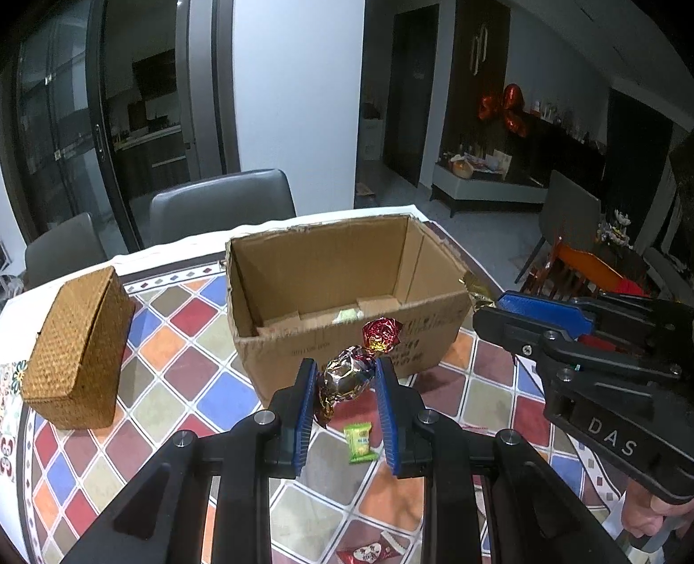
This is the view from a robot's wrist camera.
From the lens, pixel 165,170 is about 98 in away.
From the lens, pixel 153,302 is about 16 in away.
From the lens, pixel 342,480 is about 9 in away.
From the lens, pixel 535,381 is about 13 in away.
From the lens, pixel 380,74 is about 105 in away.
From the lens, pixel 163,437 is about 9 in away.
